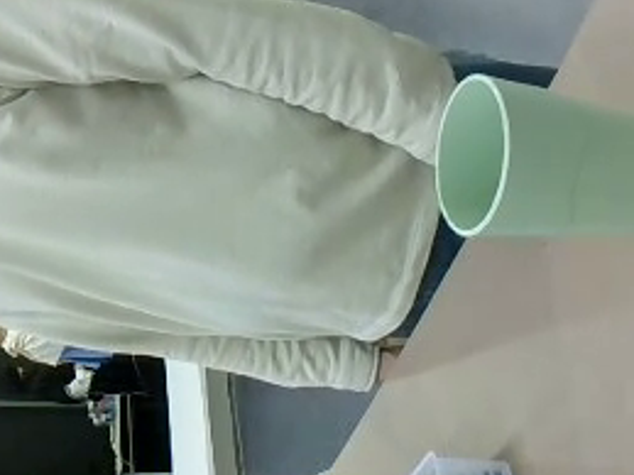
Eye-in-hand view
What depth does the camera see the surface at (632, 199) at? I need it in cm.
Answer: 47.2 cm
Estimate the camera's range to the surface at (517, 407). I need it in cm.
Answer: 71.0 cm
Quick check: how far is the surface at (551, 189) from the surface at (451, 321)? I need it in cm.
Answer: 40.2 cm
distance from camera to the surface at (101, 221)? I need it in cm.
Answer: 84.4 cm
Estimate depth: the surface at (3, 392). I need it in cm.
Answer: 600.8 cm
What is the distance between the surface at (632, 199) and the surface at (517, 407), measured point to point? I need it in cm.
Answer: 28.8 cm
